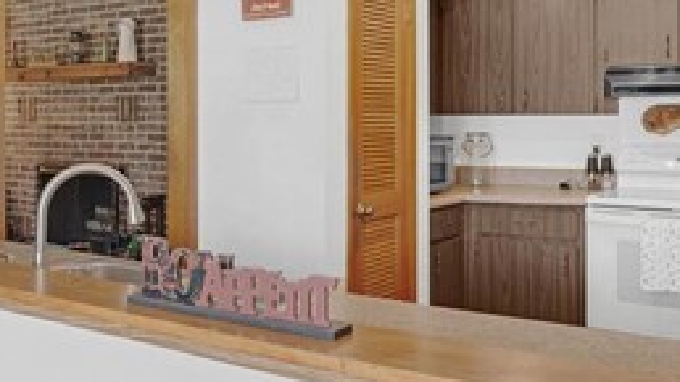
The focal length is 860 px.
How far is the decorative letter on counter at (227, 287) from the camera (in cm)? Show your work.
Edge pixels: (141, 277), (351, 324)
Real size ≈ 35.8 cm
Size in pixels = √((351 - 141)² + (324 - 277)²) = 215 px
Depth = focal length · real size / size in pixels = 860 · 35.8 / 215 = 143.2 cm
